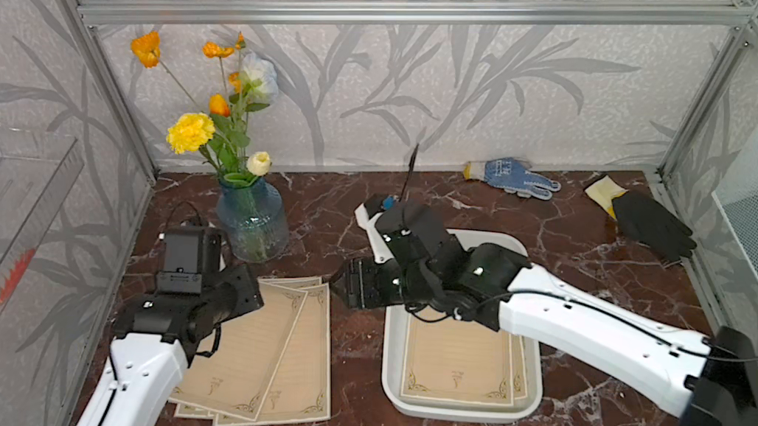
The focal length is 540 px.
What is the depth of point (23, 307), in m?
0.857
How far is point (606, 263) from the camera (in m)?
1.080
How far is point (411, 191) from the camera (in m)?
1.197
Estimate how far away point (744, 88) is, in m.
1.028
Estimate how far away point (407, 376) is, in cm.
91.9
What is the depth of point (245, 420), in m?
0.874
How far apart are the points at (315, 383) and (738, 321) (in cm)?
80.8
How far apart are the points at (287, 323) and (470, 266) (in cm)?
50.9
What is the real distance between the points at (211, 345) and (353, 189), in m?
0.577
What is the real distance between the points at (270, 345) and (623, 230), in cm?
73.4
